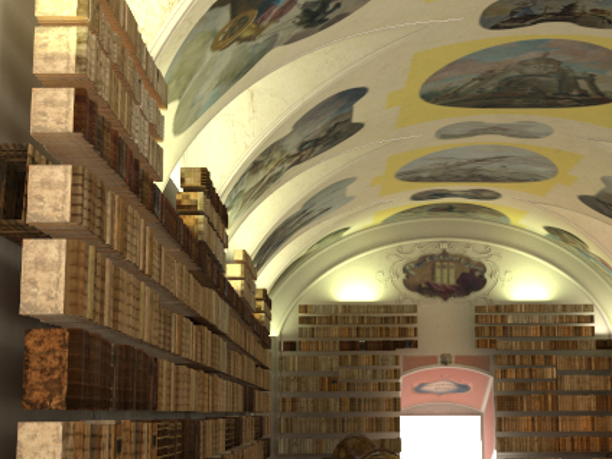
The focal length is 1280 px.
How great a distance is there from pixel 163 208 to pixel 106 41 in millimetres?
3255

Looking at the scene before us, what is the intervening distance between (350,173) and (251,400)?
538 centimetres

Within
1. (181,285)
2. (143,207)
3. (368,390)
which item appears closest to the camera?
(143,207)

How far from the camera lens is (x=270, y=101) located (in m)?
19.3

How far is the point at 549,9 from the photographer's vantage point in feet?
59.7

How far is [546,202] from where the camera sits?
109ft

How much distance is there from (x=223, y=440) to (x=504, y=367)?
19539 millimetres

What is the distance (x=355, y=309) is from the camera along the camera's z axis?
3656cm

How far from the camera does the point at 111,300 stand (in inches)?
357

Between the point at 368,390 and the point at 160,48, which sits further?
the point at 368,390

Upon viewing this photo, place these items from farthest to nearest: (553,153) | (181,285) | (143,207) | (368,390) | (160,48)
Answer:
(368,390)
(553,153)
(181,285)
(160,48)
(143,207)

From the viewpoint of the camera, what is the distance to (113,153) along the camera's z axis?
9179 mm

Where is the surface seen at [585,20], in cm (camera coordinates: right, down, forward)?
(414, -309, 1871)

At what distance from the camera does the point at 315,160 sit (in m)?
24.3

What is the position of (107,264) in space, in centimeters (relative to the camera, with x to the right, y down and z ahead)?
(-137, 24, 892)

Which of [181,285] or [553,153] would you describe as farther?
[553,153]

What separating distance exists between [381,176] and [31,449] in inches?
879

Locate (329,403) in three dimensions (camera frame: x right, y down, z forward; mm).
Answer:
(679, 4859, 36200)

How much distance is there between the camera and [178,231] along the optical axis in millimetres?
13108

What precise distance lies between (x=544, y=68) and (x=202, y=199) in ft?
26.1

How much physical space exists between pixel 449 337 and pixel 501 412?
2.59m

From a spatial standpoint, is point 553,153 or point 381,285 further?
point 381,285

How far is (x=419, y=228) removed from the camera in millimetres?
37696
